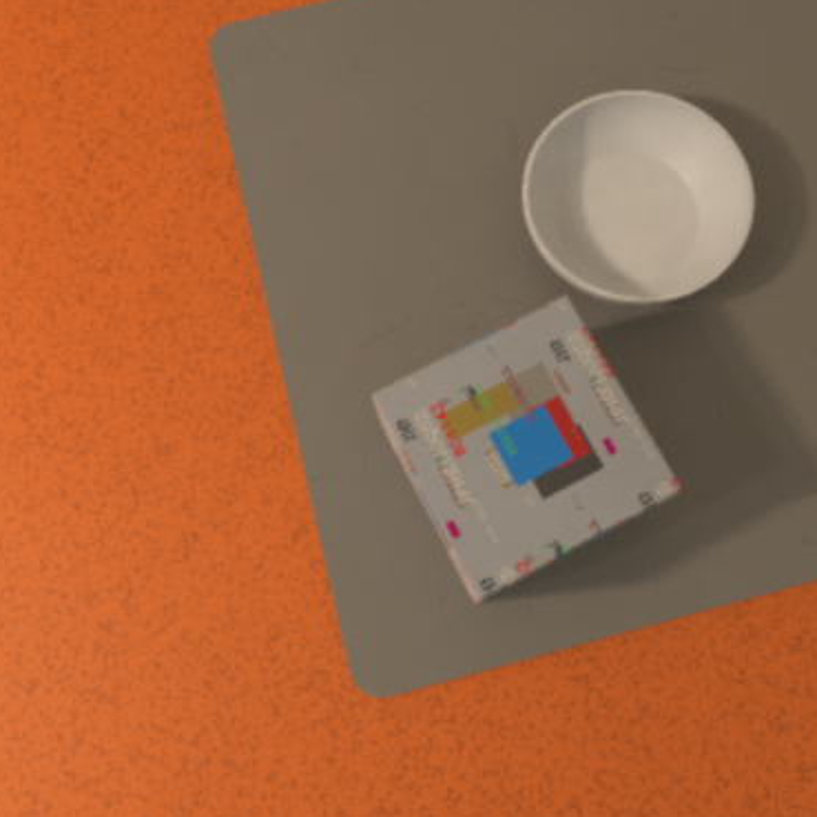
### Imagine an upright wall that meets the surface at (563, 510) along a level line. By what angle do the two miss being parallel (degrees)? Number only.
90

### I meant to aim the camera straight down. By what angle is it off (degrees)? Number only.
12

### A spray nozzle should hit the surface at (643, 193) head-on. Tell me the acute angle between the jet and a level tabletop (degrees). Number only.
90

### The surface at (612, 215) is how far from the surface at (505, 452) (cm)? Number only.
11.9

